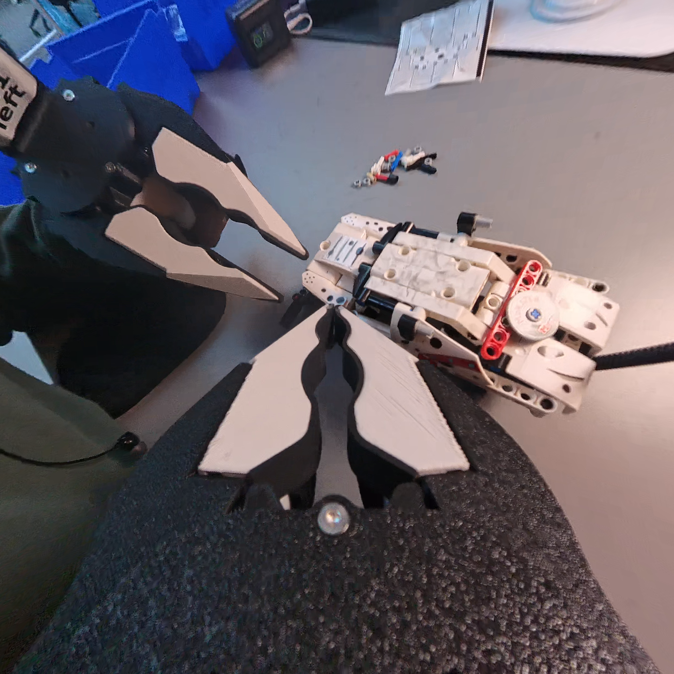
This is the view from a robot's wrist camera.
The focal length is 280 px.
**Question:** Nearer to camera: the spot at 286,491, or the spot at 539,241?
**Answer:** The spot at 286,491

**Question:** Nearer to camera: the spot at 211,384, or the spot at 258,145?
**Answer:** The spot at 211,384

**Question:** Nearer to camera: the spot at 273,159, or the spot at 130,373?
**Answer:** The spot at 130,373

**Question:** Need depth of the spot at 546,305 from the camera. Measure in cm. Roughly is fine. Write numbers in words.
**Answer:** Thirteen centimetres

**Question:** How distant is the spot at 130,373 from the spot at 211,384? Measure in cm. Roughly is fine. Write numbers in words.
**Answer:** Eight centimetres

